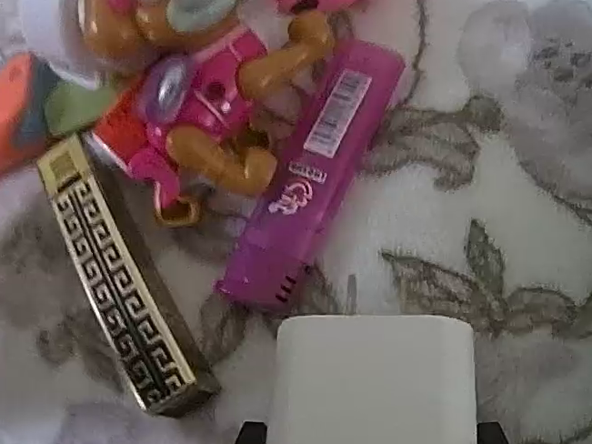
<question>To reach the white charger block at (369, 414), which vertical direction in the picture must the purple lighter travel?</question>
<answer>Down.</answer>
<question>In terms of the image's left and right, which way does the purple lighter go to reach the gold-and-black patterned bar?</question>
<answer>Left.</answer>
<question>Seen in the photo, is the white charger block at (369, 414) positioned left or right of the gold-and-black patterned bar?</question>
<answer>Right.</answer>
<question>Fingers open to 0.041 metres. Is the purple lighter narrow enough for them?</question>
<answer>Yes.</answer>
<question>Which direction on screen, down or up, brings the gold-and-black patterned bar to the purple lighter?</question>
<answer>Up.</answer>
